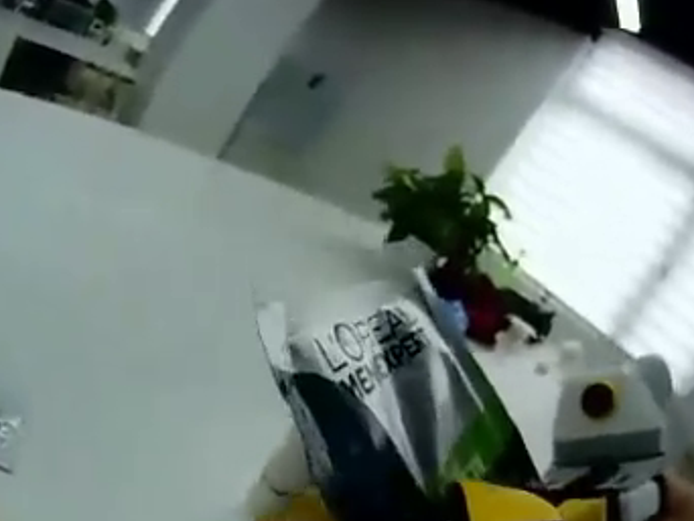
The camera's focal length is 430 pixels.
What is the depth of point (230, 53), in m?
2.23
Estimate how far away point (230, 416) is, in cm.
34.2
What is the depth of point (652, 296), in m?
2.03
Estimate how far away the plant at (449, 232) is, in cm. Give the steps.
Physical size ≈ 27.2 cm
Edges: (432, 174), (462, 273)
Size in the image = √((462 - 432)² + (273 - 174)²) = 103 px
Distance from the camera = focal length · physical size / size in the image = 430 · 27.2 / 103 = 113.6 cm
